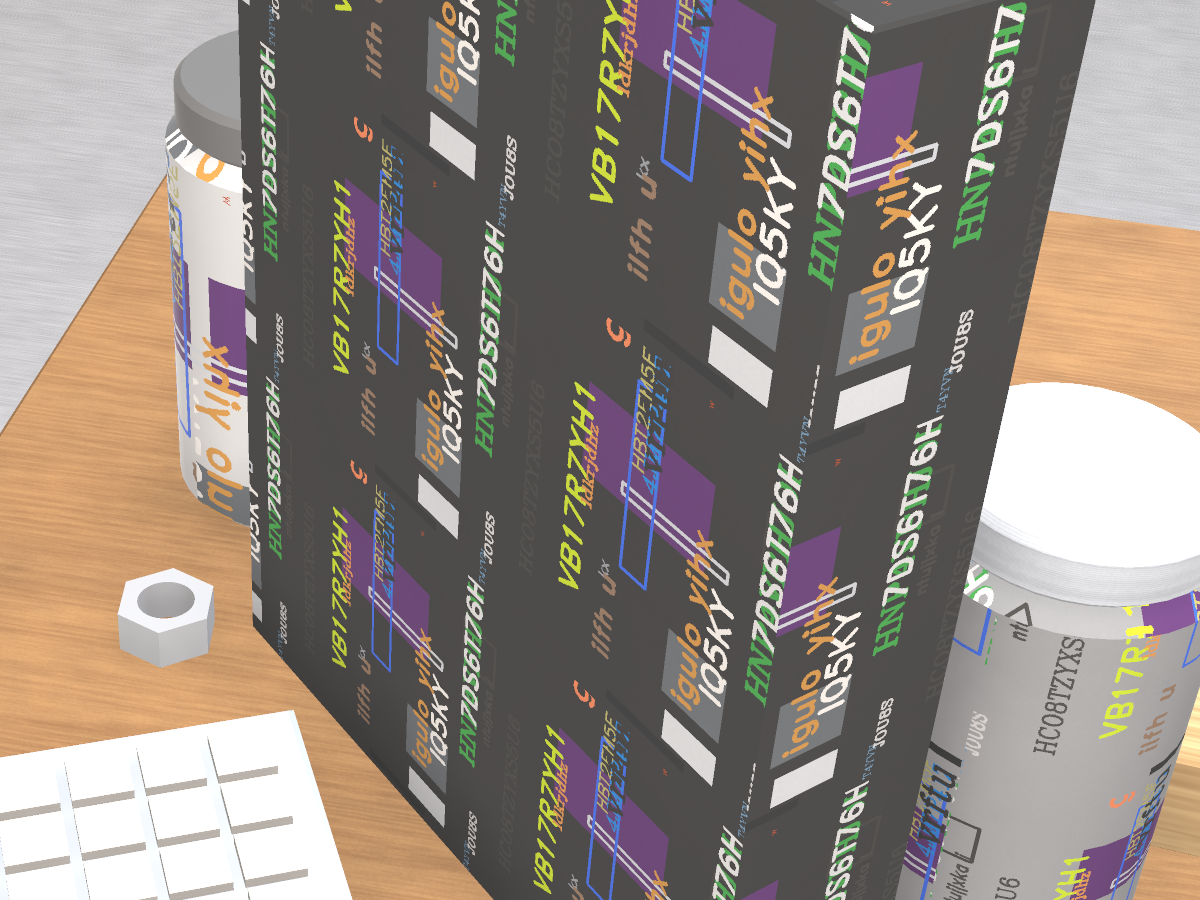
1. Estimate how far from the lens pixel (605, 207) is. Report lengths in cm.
roughly 43.2 cm
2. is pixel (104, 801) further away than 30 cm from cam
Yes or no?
yes
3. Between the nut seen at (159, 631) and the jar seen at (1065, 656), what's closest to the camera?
the jar
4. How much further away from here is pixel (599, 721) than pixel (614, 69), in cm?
roughly 8.2 cm
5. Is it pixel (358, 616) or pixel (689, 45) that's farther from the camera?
pixel (358, 616)
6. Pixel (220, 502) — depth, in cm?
roughly 68.4 cm
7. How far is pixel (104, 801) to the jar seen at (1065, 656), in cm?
roughly 25.2 cm
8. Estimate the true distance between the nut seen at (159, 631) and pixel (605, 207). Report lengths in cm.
roughly 25.5 cm
